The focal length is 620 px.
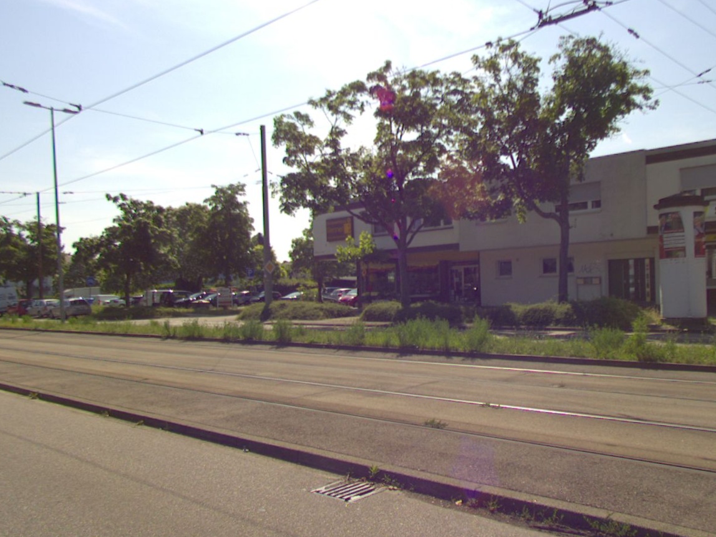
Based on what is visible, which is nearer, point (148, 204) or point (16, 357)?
point (16, 357)

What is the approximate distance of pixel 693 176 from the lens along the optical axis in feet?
83.8

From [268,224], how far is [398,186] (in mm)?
9858

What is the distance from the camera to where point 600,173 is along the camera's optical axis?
28168mm

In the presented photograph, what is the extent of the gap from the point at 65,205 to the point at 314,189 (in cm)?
1471

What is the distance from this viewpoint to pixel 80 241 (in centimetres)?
4779

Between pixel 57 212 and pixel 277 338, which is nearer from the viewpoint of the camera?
pixel 277 338

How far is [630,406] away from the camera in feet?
23.4

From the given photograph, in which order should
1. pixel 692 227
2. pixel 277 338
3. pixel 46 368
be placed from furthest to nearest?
pixel 692 227, pixel 277 338, pixel 46 368

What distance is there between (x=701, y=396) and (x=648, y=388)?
2.65ft

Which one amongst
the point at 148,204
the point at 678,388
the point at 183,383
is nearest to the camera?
the point at 678,388

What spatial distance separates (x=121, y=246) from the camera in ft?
149

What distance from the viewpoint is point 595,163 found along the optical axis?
28.3m

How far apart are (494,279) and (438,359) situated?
22559mm

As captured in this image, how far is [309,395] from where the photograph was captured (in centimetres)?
895

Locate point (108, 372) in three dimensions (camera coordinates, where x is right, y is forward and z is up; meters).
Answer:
(-5.17, 13.19, -2.10)

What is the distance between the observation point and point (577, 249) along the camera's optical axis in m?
30.9

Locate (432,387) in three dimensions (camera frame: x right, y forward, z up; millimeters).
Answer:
(1129, 9199, -1726)

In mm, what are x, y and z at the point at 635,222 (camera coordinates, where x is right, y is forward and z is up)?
(12313, 27014, 1992)

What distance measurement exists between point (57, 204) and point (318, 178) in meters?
13.0

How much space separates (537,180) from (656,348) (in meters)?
12.3

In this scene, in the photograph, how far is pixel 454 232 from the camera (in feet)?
112
